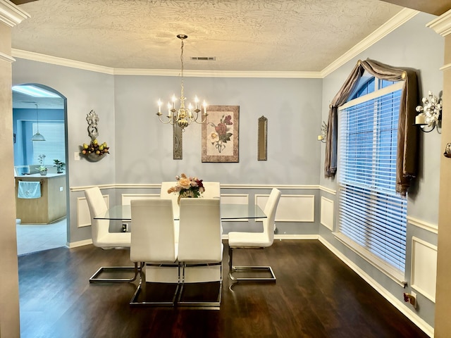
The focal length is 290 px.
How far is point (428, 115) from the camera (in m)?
2.15
